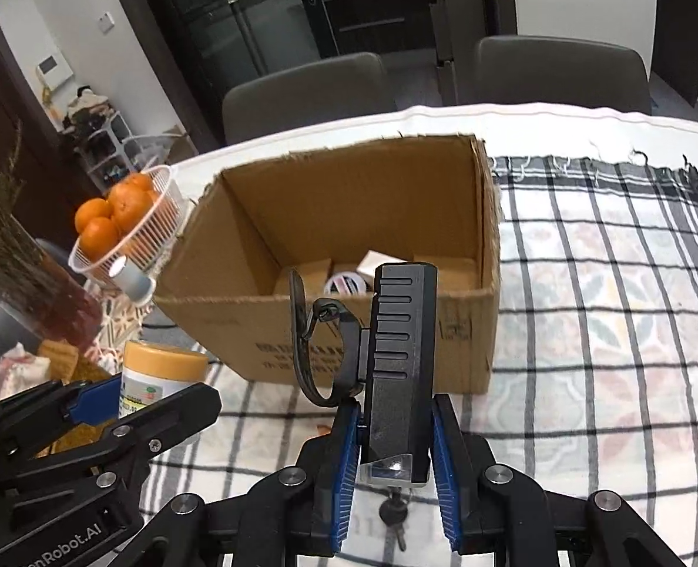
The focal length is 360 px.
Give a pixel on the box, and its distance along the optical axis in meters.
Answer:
[460,340], 0.194 meters

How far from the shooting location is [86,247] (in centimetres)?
45.4

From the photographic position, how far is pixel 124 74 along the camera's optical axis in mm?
1327

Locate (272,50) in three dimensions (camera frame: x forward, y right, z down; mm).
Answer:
(1354, -370, -1039)

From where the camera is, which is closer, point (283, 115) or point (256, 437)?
point (256, 437)

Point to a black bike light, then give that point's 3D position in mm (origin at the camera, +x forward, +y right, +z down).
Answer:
[396, 373], at (103, 14, 26)

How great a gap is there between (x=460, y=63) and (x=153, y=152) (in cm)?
150.3

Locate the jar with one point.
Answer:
(161, 379)

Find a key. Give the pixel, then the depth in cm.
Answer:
[390, 514], 23.0 cm

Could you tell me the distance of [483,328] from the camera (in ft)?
0.59

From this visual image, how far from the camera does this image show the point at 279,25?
4.093ft

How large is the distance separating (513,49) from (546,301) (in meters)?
0.52

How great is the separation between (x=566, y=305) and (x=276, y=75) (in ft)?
2.18

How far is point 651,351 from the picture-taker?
238 millimetres

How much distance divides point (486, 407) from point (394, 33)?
3.33m

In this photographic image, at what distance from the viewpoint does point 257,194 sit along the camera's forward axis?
328 millimetres

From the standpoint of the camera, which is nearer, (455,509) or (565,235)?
(455,509)

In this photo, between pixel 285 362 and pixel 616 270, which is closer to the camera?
pixel 285 362

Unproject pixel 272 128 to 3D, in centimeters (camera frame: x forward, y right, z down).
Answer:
(69.8, -16.5, -32.2)

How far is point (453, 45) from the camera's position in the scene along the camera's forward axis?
4.270 feet

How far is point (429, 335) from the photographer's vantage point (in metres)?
0.11
